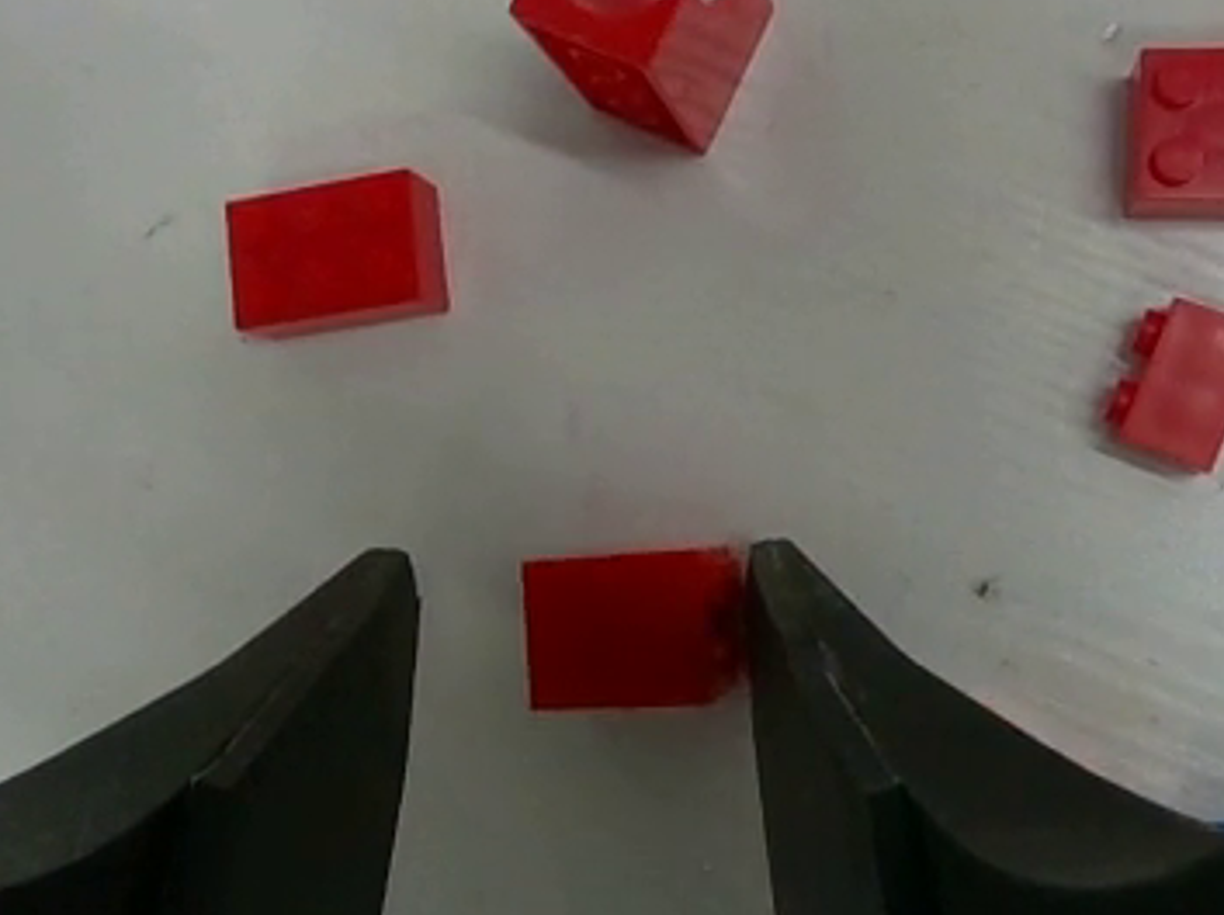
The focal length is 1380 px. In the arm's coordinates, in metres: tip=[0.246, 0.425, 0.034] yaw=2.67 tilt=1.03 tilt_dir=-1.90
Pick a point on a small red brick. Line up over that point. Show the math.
Small red brick: at (632, 625)
Where the gripper would land: (579, 575)
Gap right in the picture ≈ 0.006 m
Gap up in the picture ≈ -0.006 m
Picture right, in the arm's axes = (cos(yaw), sin(yaw)) = (cos(2.67), sin(2.67)) = (-0.891, 0.454)
Picture up, in the arm's axes = (-sin(yaw), cos(yaw)) = (-0.454, -0.891)
Move = gap right · picture right + gap up · picture up = 0.006 · (-0.891, 0.454) + (-0.006) · (-0.454, -0.891) = (-0.003, 0.008) m
Target = tip + move = (0.246, 0.425) + (-0.003, 0.008) = (0.243, 0.433) m
Length of the move = √((-0.003)² + 0.008²) = 0.009 m
Lined up already (within 0.02 m)? 0.009 < 0.02, so yes
